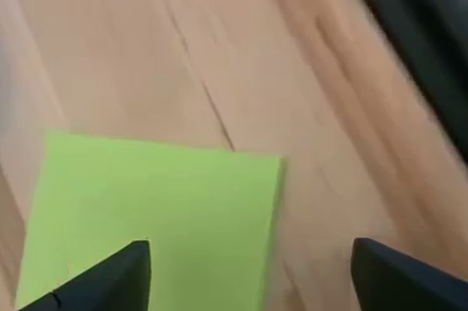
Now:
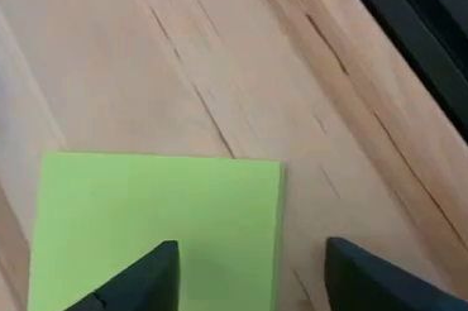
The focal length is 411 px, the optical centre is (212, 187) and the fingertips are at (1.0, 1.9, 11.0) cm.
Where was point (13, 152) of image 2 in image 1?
[15, 131]
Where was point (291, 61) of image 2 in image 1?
[296, 61]
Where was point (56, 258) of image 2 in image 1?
[51, 240]
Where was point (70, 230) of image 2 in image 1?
[66, 213]
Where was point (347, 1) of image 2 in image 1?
[354, 11]
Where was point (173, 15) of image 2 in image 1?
[186, 11]
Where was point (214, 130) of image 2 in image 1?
[217, 122]
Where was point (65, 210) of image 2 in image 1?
[63, 193]
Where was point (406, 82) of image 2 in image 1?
[403, 93]
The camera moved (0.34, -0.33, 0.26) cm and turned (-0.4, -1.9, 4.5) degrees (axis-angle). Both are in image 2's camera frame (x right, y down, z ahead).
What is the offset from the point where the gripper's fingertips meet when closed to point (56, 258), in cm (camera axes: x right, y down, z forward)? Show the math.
In image 1: (51, 240)
Lens distortion: small
Corrected for the turn = (51, 240) rotated by (0.4, 1.9, -4.5) degrees = (71, 248)
Shift in x = 71 - 56 = 15 px
Pixels from centre = 71 - 212 = -141 px
Depth = (focal length × move right - pixels from centre × move ahead) / shift = (411 × 0.34 - (-141) × 0.26) / 15 = (139.74 - (-36.66)) / 15 = 176.4 / 15 = 11.8 cm
Right of the camera = (x - centre x) × depth / focal length = (56 - 212) × 11.8 / 411 = -4.5 cm
Down from the camera = (y - centre y) × depth / focal length = (258 - 187) × 11.8 / 411 = 2.0 cm
From the fingertips = (right, down, depth) - fingertips = (-4.5, 2.0, 11.8) - (1.0, 1.9, 11.0) = (-5.5, 0.1, 0.8) cm
Between the fingers? no
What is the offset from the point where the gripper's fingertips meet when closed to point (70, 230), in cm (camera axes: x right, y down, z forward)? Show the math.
In image 1: (66, 213)
Lens distortion: small, but the point shifts too little to triangulate reliably
Depth by eye ≈ 12.2 cm
Right of the camera = (x - centre x) × depth / focal length = (70 - 212) × 12.2 / 411 = -4.2 cm
Down from the camera = (y - centre y) × depth / focal length = (230 - 187) × 12.2 / 411 = 1.3 cm
From the fingertips = (right, down, depth) - fingertips = (-4.2, 1.3, 12.2) - (1.0, 1.9, 11.0) = (-5.2, -0.6, 1.2) cm
Between the fingers? no
